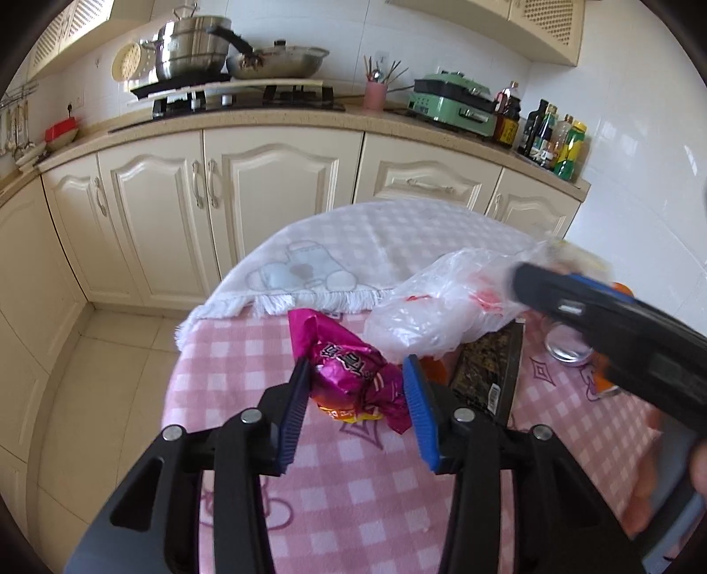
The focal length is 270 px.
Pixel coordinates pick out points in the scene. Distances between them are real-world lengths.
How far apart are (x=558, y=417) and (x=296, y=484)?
0.19 m

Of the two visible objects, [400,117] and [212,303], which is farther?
[400,117]

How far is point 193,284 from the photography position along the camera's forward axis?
2.770 ft

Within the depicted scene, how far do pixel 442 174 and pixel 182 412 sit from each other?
2.415 feet

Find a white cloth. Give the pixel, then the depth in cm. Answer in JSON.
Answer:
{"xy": [354, 247], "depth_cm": 26.3}

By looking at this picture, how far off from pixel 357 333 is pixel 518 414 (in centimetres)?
13.3

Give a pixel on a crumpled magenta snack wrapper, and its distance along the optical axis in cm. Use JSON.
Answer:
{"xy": [340, 353], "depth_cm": 11.8}

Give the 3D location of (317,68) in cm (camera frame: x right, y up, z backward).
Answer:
(-12.4, 73.2, -64.4)

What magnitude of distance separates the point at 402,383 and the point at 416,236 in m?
0.21

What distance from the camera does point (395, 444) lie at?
134 millimetres

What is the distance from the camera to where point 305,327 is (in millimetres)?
126

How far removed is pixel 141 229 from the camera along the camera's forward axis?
659mm

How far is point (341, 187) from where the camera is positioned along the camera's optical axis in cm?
66.6

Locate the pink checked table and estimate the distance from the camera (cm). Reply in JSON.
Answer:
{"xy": [354, 495], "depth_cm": 11.0}

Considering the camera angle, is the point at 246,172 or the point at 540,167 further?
the point at 540,167

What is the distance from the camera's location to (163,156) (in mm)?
522

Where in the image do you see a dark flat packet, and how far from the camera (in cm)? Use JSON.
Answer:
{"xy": [486, 375], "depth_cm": 16.3}

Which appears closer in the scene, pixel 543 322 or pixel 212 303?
pixel 212 303

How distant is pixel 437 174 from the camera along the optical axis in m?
0.65

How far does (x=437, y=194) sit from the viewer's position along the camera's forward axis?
69.3cm

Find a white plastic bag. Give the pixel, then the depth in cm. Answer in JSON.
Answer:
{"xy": [442, 305], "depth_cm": 14.5}

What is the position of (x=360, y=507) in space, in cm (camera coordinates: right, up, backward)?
(0.2, -10.5, -10.5)
